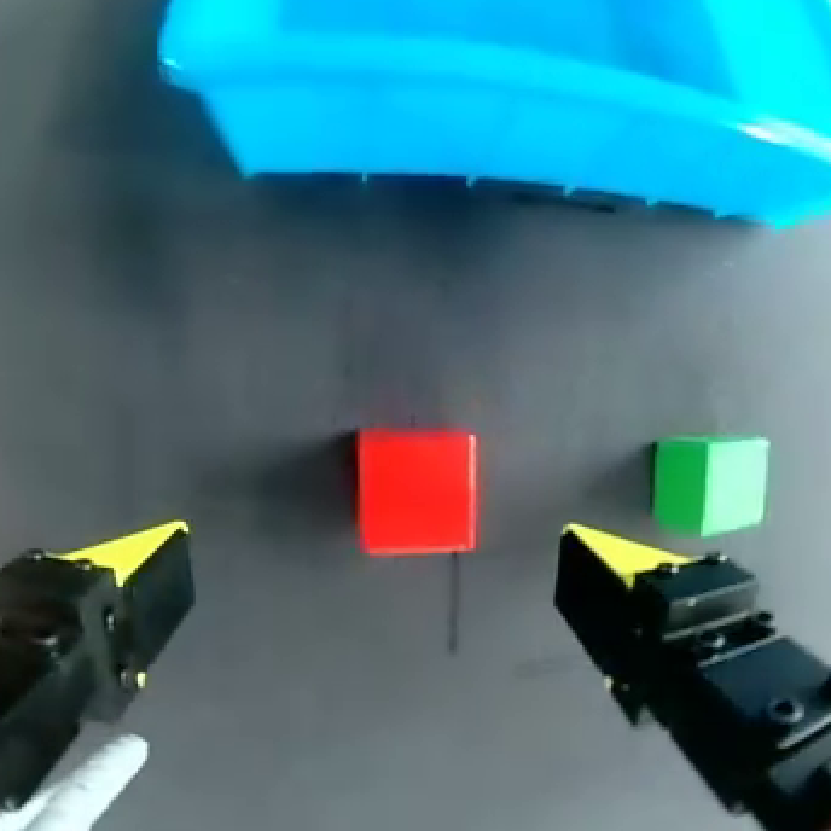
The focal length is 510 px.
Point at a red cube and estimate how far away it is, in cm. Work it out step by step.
Location: (419, 491)
Edge pixels: (356, 492), (479, 492)
Span in pixels = 479 - 356 = 123 px
True span: about 3.0 cm
Distance = focal length * true span / span in pixels = 510 * 3.0 / 123 = 12.4 cm
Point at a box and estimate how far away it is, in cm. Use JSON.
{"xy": [520, 146], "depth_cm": 12.6}
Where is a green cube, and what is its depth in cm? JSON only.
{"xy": [713, 486], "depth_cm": 12.4}
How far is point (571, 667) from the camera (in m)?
0.142
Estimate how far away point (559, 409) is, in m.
0.151
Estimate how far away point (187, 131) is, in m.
0.155
